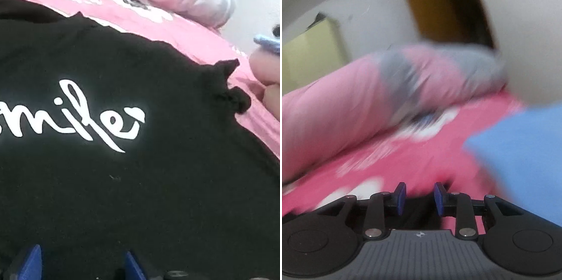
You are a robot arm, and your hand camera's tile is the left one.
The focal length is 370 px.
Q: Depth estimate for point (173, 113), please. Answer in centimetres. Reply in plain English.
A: Point (173, 113) has a depth from the camera of 33.4 cm.
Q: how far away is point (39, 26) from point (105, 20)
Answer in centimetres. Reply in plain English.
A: From point (105, 20) to point (39, 26) it is 21.3 cm.
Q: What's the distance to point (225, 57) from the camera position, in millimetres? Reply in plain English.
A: The z-distance from the camera to point (225, 57) is 745 mm.
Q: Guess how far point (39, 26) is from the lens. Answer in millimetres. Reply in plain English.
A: Point (39, 26) has a depth from the camera of 358 mm.
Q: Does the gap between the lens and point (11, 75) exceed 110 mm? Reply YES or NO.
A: YES
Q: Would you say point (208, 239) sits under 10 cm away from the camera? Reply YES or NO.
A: NO
